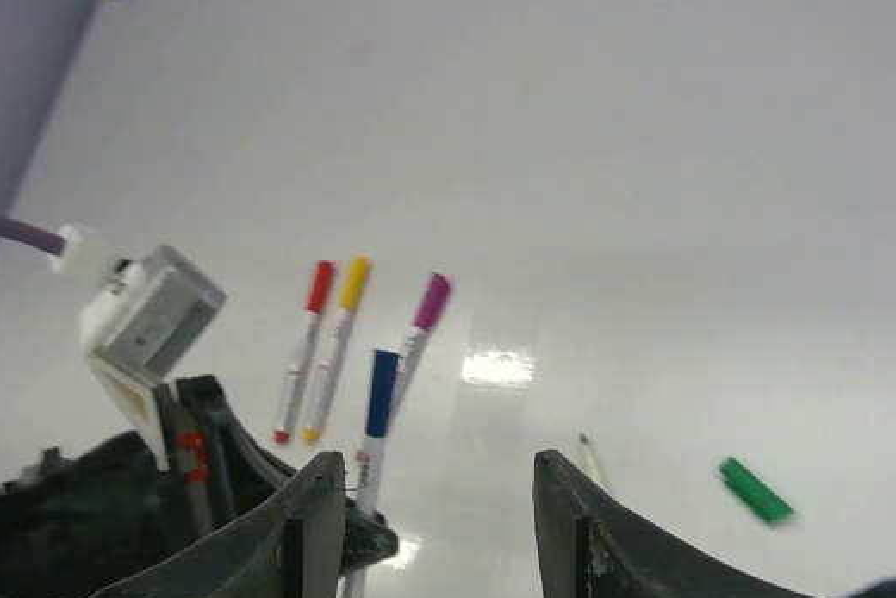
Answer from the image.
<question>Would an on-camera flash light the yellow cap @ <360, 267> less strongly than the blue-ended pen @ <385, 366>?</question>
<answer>yes</answer>
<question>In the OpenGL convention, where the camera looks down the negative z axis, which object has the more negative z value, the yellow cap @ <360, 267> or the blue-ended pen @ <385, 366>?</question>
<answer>the yellow cap</answer>
